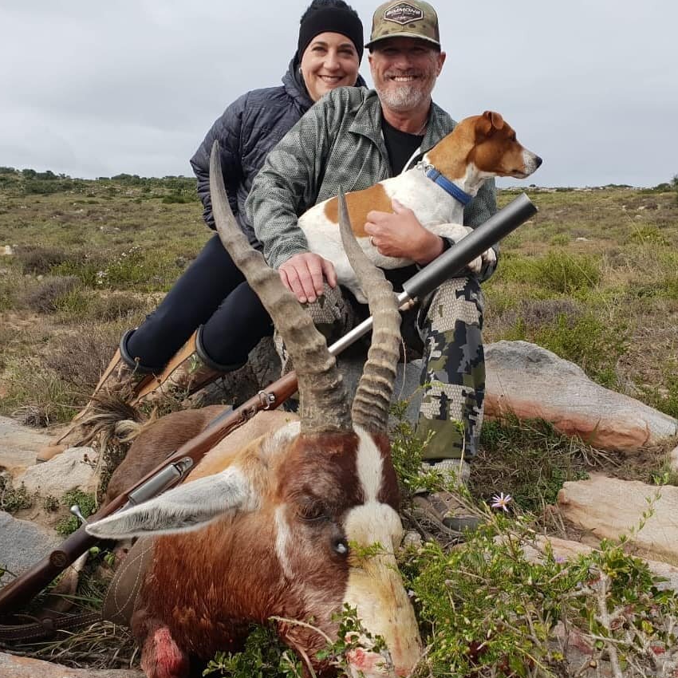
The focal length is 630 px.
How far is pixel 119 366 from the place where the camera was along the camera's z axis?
4675 mm

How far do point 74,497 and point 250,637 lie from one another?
8.32 feet

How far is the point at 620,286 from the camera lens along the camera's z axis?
10.2m

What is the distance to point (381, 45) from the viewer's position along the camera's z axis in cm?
425

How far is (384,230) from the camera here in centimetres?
405

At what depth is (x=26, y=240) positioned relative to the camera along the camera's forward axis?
22.2 meters

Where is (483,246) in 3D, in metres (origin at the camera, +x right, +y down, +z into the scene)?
(0.80, -0.51, 3.53)

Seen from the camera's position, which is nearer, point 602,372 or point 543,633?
point 543,633

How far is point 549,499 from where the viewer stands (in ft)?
13.7

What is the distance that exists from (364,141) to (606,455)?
2886 mm

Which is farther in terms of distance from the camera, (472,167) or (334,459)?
(472,167)

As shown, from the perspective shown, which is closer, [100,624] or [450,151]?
[100,624]

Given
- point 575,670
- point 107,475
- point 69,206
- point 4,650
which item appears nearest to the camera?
point 575,670

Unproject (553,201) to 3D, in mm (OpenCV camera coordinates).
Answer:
(12804, -8193, 38346)

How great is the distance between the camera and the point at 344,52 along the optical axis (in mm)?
4898

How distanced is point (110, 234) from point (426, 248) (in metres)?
22.4

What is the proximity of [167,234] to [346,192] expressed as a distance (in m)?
20.9

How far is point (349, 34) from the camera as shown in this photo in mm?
4879

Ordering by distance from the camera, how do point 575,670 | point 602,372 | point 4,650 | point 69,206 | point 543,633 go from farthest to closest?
point 69,206 → point 602,372 → point 4,650 → point 575,670 → point 543,633

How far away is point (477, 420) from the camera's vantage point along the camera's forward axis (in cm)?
357

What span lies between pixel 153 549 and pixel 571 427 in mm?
3363

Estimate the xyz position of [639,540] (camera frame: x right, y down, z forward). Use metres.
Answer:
(1.61, 1.08, 3.41)

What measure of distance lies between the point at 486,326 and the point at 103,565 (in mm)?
5970
